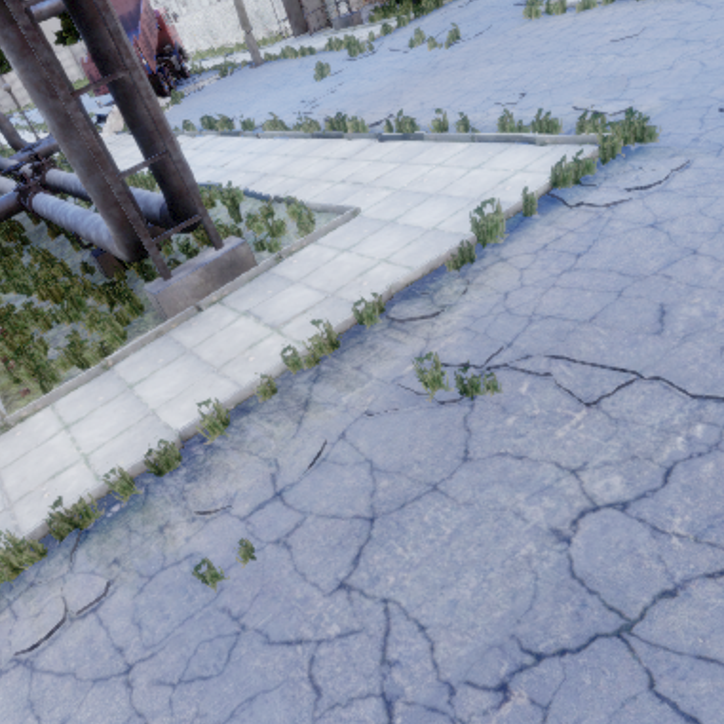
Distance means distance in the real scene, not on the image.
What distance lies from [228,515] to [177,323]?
491 centimetres

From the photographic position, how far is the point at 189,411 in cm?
744

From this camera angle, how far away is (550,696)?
11.4ft

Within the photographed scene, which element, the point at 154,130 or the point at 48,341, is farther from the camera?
the point at 48,341

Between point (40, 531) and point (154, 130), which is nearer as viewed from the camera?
point (40, 531)

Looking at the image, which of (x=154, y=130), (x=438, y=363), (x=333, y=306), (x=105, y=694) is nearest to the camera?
(x=105, y=694)

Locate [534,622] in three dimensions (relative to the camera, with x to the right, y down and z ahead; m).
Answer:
(1.16, 1.76, 3.89)

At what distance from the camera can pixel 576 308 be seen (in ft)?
22.2

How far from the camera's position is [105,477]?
6.94 metres

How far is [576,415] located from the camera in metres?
5.40

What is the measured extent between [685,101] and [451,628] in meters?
10.1

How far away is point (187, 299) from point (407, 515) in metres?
6.25

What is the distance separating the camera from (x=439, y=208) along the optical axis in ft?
33.9

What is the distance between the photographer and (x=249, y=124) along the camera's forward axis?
20492mm

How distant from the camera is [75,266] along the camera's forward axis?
14.6m

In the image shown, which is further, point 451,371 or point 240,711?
point 451,371

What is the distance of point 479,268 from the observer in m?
8.21

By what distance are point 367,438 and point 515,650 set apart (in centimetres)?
271

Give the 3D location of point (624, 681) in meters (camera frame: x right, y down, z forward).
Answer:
(1.56, 1.91, 3.42)

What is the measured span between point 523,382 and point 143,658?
4.23 meters

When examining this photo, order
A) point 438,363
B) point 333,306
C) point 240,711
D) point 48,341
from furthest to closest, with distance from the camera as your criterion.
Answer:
point 48,341 > point 333,306 > point 438,363 > point 240,711

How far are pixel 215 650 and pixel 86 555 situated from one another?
86.2 inches

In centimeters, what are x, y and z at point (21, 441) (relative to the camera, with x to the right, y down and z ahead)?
(-473, 115, 833)
